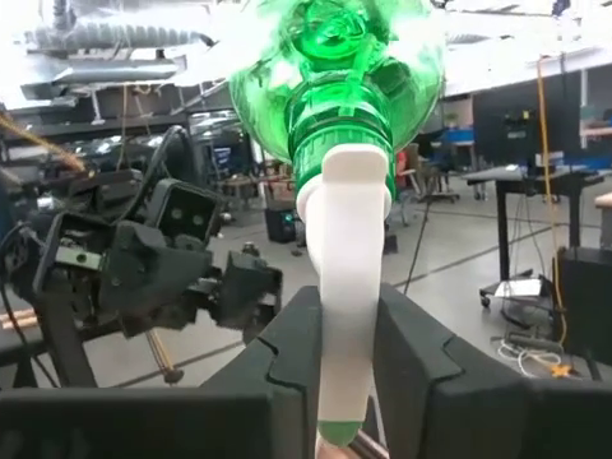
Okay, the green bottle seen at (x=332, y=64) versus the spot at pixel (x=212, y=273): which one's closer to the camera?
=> The green bottle seen at (x=332, y=64).
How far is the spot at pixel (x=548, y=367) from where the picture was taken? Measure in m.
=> ~2.19m.
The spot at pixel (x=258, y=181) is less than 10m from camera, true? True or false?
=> True.
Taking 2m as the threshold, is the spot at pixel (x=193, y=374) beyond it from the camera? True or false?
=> True.
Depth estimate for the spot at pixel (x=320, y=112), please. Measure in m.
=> ~0.13m.
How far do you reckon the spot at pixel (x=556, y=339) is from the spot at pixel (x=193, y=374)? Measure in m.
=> ~2.26m.
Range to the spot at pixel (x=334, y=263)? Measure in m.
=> ~0.09m.
